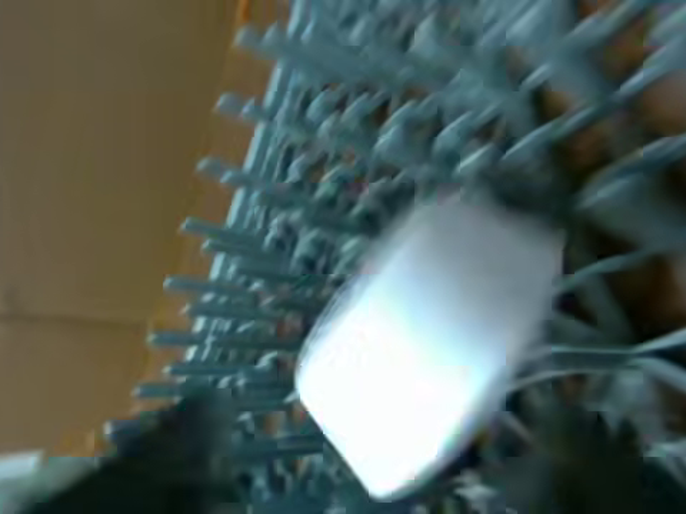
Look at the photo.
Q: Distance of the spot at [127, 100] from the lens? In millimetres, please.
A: 587
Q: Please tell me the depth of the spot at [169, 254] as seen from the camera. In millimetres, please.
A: 675
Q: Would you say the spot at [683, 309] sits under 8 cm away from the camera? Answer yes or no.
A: no
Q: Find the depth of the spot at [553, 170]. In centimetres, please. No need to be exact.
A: 24
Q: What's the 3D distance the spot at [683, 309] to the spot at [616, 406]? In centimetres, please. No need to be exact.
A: 5
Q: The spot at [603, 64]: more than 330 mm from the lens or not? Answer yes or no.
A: no
